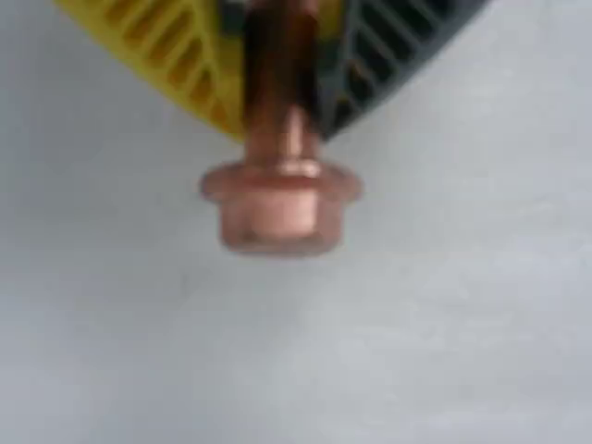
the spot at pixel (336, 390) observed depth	15 cm
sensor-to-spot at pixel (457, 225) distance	16 cm
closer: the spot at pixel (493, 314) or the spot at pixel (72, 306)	The spot at pixel (493, 314)
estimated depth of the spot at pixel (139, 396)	16 cm
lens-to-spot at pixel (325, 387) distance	15 cm
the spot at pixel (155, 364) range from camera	17 cm
